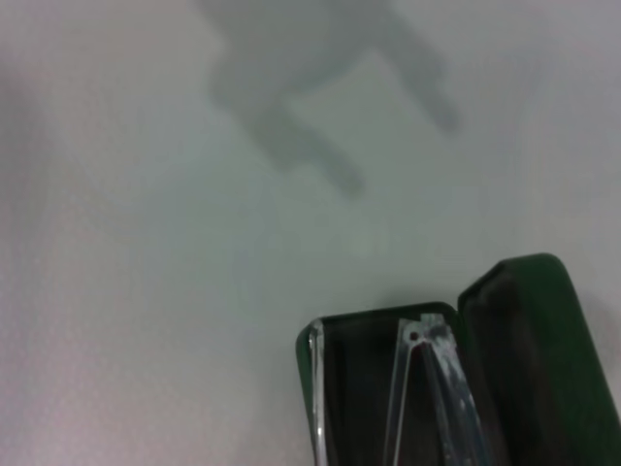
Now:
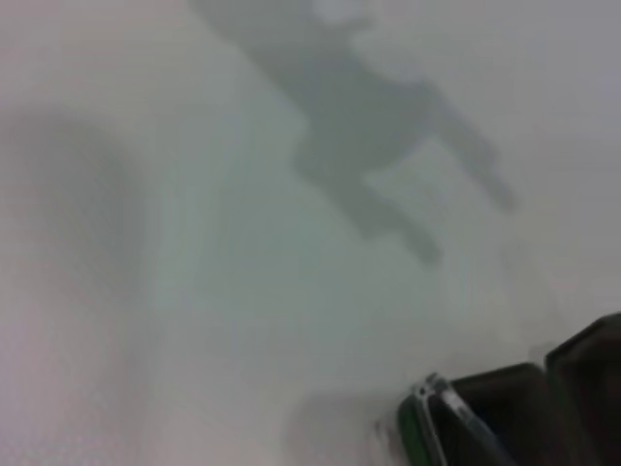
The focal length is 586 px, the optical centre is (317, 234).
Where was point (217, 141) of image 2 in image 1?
[131, 76]
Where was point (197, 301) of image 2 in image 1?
[95, 249]
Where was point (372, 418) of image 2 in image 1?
[270, 368]
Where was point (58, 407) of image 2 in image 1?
out of view
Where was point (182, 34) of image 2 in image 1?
out of view
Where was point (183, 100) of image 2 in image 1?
[97, 31]
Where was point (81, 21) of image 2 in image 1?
out of view
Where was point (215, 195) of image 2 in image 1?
[124, 136]
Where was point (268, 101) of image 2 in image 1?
[192, 28]
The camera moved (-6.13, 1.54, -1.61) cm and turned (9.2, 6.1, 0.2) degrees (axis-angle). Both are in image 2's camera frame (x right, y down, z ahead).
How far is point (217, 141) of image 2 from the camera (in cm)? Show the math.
Same point in image 1: (131, 76)
Lens distortion: small
Without the rotation = (131, 76) rotated by (-9.2, -6.1, -0.2) degrees = (66, 170)
Shift in x = 66 - 217 = -151 px
Pixels from centre = 66 - 317 = -251 px
Depth = (focal length · move right - pixels from centre · move ahead) / shift = (586 · (-6.13) - (-251) · (-1.61)) / (-151) = (-3592.18 - 404.11) / (-151) = -3996.29 / (-151) = 26.5 cm
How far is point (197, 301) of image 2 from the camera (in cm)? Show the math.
Same point in image 1: (95, 249)
Lens distortion: small
Without the rotation = (95, 249) rotated by (-9.2, -6.1, -0.2) degrees = (16, 348)
Shift in x = 16 - 197 = -181 px
Pixels from centre = 16 - 317 = -301 px
Depth = (focal length · move right - pixels from centre · move ahead) / shift = (586 · (-6.13) - (-301) · (-1.61)) / (-181) = (-3592.18 - 484.61) / (-181) = -4076.79 / (-181) = 22.5 cm
